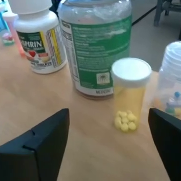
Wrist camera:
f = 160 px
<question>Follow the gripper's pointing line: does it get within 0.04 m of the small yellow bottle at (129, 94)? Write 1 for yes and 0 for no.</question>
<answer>1</answer>
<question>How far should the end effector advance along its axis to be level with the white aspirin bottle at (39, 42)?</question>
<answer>9.4 cm.</answer>
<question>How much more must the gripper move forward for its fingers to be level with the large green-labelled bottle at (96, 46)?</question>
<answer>3.7 cm.</answer>
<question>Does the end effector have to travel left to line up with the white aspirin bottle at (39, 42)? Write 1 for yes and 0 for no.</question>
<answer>1</answer>
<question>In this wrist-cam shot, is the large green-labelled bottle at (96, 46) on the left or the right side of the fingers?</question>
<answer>Left.</answer>
